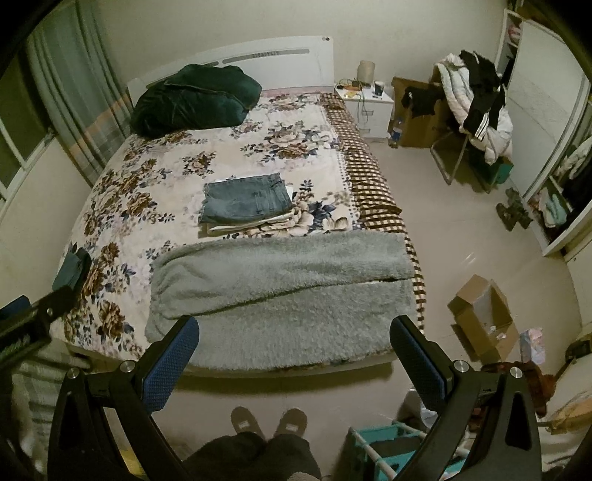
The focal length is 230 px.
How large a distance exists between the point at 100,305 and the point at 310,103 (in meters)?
1.625

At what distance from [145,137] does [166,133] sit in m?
0.216

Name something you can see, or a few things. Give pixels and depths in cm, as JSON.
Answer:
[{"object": "dark green quilt", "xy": [196, 100], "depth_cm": 110.8}, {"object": "bed", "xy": [122, 207], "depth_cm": 91.2}, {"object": "open cardboard box", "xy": [480, 322], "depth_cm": 77.7}]

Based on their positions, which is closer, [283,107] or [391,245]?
[391,245]

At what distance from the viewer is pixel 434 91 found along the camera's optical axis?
46.98 inches

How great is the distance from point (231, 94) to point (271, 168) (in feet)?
2.349

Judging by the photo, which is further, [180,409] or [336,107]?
[336,107]

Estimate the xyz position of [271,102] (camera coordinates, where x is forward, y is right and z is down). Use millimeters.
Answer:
(1348, -147, -1008)

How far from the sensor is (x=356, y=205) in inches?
31.20

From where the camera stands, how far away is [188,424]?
2.510 ft

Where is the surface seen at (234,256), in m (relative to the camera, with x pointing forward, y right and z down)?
(0.731, -0.190, 0.026)

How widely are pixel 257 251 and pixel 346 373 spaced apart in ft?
2.192

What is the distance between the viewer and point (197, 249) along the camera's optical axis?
751mm

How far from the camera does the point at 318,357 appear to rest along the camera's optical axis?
0.577 metres

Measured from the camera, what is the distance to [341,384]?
873 millimetres

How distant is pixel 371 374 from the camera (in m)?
0.884

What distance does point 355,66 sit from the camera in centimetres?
137.6

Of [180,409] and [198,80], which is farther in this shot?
[198,80]
